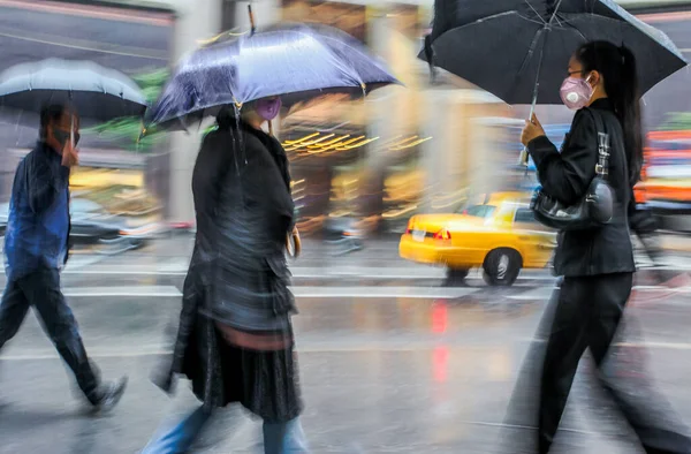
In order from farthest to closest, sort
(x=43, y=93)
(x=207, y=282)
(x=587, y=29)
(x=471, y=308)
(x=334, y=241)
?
1. (x=334, y=241)
2. (x=471, y=308)
3. (x=43, y=93)
4. (x=587, y=29)
5. (x=207, y=282)

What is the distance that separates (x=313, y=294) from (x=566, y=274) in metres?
6.97

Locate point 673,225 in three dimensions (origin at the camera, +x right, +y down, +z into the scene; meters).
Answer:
(7.84, -0.04, 17.78)

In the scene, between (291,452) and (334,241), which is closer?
(291,452)

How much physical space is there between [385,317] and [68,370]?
3.97 meters

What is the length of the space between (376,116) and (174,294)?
1253 centimetres

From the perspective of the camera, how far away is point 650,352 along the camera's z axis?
6.14 m

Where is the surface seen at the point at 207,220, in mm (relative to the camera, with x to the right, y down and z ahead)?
(-501, -23, 2705)

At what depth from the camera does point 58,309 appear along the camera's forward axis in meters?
4.19

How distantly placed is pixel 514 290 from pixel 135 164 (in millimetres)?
12199

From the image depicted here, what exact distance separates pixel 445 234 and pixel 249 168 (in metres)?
8.25

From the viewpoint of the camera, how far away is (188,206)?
18938 mm

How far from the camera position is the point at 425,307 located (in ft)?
28.4

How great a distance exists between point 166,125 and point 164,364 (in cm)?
95

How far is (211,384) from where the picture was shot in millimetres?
2770

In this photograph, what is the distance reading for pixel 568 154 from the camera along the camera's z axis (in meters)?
2.97

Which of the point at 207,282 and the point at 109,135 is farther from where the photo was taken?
the point at 109,135

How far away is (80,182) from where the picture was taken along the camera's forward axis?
17.8m

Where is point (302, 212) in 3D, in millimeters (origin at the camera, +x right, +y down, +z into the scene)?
(-1147, -382, 19750)

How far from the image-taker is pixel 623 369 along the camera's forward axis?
120 inches

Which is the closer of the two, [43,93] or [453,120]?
[43,93]

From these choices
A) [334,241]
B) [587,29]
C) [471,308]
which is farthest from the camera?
[334,241]

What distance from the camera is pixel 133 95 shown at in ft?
14.7
